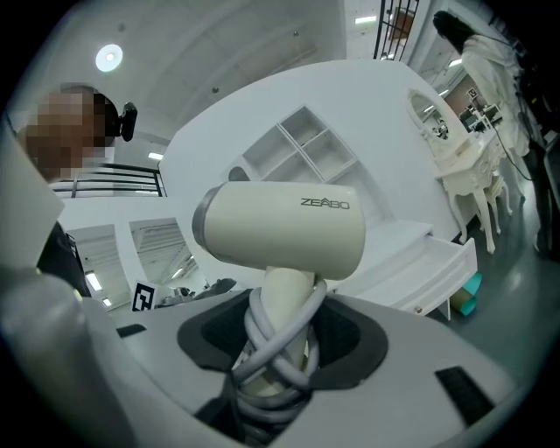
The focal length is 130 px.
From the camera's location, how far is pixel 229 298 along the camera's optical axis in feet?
0.27

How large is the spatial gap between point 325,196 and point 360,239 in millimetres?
37

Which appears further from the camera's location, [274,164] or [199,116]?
[199,116]

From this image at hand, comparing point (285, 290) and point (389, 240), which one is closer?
point (285, 290)

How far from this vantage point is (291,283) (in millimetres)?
84

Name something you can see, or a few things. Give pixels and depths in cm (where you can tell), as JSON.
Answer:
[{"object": "grey cord", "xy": [273, 346]}, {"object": "cream hair dryer", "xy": [280, 230], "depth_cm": 8.2}]

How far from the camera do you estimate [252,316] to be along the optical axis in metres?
0.08

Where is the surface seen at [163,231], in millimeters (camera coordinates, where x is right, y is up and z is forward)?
(-2336, -160, 2108)

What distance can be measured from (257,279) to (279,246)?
5.029 ft

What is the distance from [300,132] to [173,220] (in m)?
2.37

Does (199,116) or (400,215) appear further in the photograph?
(199,116)

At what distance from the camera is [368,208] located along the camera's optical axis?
1010mm

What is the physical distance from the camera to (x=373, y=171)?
2.612 ft

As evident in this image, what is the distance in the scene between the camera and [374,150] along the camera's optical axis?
78.7cm

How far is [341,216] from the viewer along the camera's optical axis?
3.14 inches

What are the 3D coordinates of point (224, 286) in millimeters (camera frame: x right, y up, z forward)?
(-560, -629, 1180)

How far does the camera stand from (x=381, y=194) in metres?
0.79

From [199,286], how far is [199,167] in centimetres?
505.2
